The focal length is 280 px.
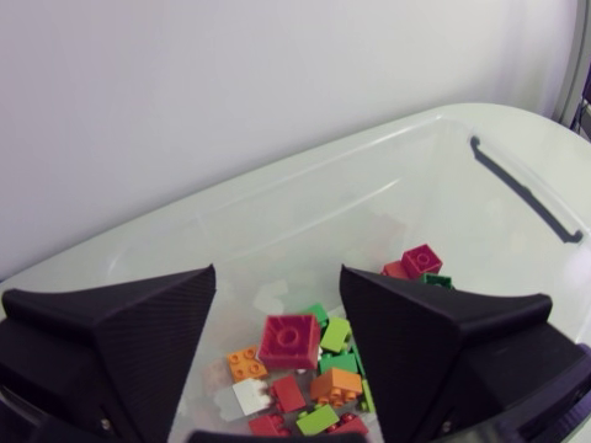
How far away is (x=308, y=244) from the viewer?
0.669 feet

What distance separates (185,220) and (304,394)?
18.6 centimetres

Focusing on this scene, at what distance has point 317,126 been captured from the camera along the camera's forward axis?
0.46 meters

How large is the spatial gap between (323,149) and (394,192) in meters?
0.27

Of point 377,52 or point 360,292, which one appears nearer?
point 360,292

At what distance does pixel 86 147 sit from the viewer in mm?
296

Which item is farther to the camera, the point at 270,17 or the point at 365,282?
the point at 270,17

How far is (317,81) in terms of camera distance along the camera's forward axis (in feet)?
1.29

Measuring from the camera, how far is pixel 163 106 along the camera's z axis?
31.8cm

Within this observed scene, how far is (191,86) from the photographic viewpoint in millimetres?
317

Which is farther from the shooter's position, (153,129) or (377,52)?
(377,52)

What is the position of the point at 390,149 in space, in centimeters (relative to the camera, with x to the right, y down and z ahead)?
(6.8, -5.0, 18.5)

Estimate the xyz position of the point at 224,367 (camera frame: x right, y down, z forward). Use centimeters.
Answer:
(-6.5, 14.1, 23.5)

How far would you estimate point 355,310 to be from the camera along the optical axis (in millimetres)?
91

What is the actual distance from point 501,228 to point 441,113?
1.413ft

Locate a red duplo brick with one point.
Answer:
(288, 341)

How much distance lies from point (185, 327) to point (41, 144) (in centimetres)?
38.5

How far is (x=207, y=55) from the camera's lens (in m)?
0.30
